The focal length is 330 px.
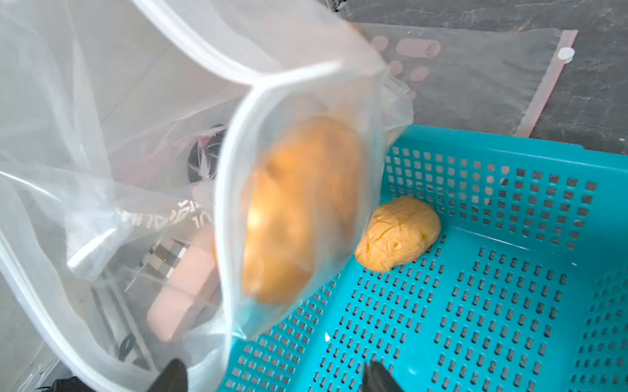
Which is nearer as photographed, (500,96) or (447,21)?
(500,96)

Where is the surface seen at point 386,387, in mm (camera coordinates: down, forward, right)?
(44, 84, 17)

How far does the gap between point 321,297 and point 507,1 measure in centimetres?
47.1

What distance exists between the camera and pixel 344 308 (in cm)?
37.1

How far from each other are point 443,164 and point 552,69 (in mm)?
217

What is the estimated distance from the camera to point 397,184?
37.2 centimetres

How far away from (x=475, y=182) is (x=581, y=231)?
8.0cm

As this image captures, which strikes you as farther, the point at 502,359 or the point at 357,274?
the point at 357,274

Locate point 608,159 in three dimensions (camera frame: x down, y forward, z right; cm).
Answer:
(-2.3, 24.2, 19.5)

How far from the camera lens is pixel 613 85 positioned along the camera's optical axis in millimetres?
380

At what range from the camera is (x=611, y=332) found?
9.61 inches

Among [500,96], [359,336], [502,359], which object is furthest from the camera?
[500,96]

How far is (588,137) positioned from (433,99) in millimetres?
167

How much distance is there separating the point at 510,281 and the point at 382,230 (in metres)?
0.121

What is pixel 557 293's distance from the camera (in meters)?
0.310

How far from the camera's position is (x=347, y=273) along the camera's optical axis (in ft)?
1.269

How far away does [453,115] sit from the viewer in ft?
1.442

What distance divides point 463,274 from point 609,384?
0.419 ft

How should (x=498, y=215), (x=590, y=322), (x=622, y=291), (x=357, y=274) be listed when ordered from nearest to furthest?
(x=622, y=291) < (x=590, y=322) < (x=498, y=215) < (x=357, y=274)

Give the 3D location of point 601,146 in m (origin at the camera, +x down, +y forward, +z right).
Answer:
(-0.046, 0.356, 0.282)

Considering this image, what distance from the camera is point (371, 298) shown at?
0.368 meters

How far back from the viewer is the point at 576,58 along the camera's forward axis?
0.410 meters

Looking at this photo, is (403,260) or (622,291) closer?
(622,291)
